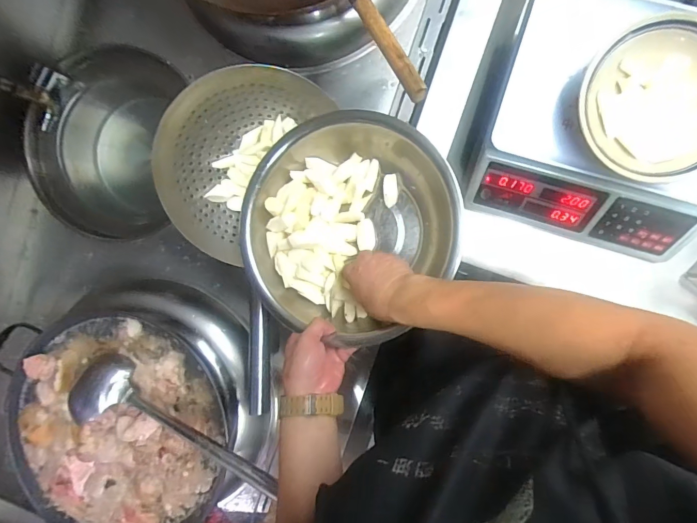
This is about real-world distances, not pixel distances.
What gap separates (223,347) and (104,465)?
0.242 m

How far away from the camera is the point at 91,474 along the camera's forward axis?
649mm

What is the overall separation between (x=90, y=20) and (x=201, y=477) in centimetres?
76.5

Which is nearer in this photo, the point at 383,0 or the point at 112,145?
the point at 383,0

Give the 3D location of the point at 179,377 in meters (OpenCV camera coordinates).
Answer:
(-0.255, 0.175, 0.617)

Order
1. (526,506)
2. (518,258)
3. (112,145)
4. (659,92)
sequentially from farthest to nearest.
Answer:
(518,258) → (112,145) → (659,92) → (526,506)

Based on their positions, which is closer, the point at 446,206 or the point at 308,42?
the point at 446,206

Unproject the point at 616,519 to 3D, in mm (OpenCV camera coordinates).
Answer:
(139, 133, 193)

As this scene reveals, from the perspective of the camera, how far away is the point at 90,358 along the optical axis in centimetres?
63.6

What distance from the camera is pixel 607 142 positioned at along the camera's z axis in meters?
0.473

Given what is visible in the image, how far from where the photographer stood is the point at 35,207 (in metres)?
0.752

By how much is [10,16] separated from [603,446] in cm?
102.3

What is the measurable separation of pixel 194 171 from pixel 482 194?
44.4 cm

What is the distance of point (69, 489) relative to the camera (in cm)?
64.7

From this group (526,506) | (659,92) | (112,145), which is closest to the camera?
(526,506)

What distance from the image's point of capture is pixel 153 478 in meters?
0.631

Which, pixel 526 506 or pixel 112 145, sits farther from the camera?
pixel 112 145

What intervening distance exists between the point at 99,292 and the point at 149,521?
386mm

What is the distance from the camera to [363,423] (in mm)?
641

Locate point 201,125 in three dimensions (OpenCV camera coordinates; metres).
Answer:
(-0.210, -0.196, 0.586)

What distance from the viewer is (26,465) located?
2.160 feet

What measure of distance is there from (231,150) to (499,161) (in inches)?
16.30

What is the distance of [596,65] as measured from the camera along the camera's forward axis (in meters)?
0.447
